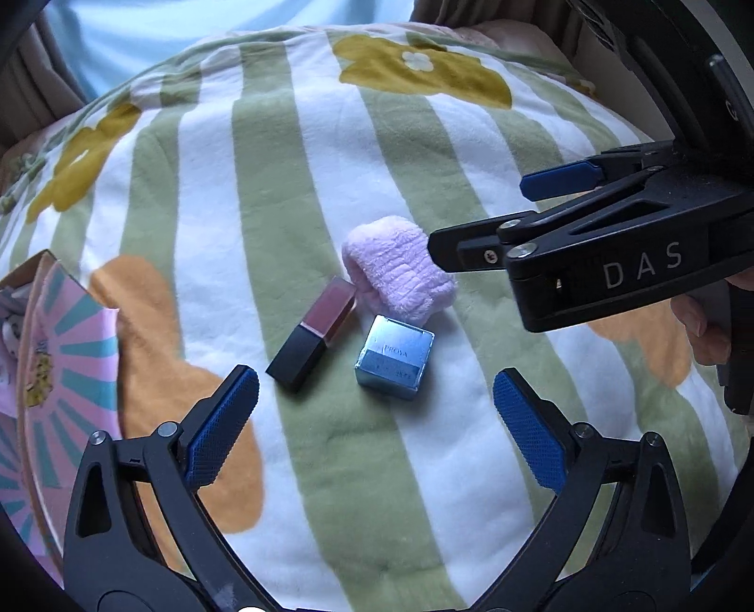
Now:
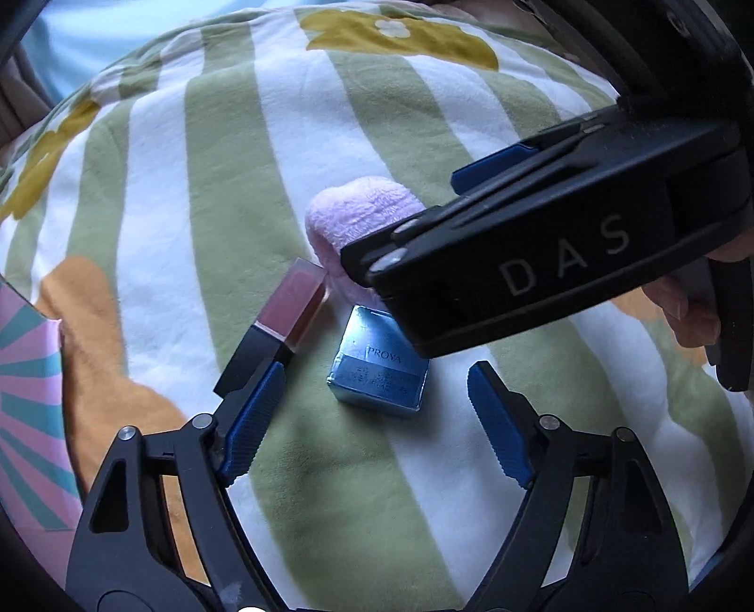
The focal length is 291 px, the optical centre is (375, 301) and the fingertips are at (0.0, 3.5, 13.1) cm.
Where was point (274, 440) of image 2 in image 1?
[308, 411]
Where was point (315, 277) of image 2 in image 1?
[348, 291]
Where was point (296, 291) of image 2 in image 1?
[333, 301]
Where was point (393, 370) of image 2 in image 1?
[401, 362]
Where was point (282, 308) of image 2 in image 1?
[322, 313]
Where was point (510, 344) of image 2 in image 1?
[493, 351]
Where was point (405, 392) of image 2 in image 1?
[408, 377]
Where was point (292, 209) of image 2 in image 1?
[329, 234]
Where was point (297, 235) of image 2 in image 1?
[333, 257]
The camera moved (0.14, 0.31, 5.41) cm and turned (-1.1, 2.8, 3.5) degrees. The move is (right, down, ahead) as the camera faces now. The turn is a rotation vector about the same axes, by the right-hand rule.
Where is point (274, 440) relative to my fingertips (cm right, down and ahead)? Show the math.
Match in image 1: (308, 411)
Lens distortion: too large to triangulate
Depth ≈ 13.2 cm
Right of the camera ≈ -5.3 cm
Down from the camera ≈ 7.2 cm
From the fingertips = (right, down, depth) - fingertips = (-5.3, 7.2, 13.2) - (0.0, 3.5, 13.1) = (-5.3, 3.7, 0.1) cm
Between the fingers? no
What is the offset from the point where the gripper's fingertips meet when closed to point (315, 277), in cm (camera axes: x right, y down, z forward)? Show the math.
Match in image 1: (348, 291)
Lens distortion: small
Without the rotation = (348, 291) rotated by (1.1, -2.8, -3.5) degrees = (333, 287)
Parallax in x = 333 - 315 = 18 px
Pixels from centre = 333 - 375 = -42 px
Depth = (focal length · move right - pixels from centre · move ahead) / parallax = (291 · 0.14 - (-42) · 5.41) / 18 = (40.74 - (-227.22)) / 18 = 267.96 / 18 = 14.9 cm
Right of the camera = (x - centre x) · depth / focal length = (315 - 375) · 14.9 / 291 = -3.1 cm
Down from the camera = (y - centre y) · depth / focal length = (277 - 301) · 14.9 / 291 = -1.2 cm
From the fingertips = (right, down, depth) - fingertips = (-3.1, -1.2, 14.9) - (0.0, 3.5, 13.1) = (-3.1, -4.7, 1.8) cm
Between the fingers? no
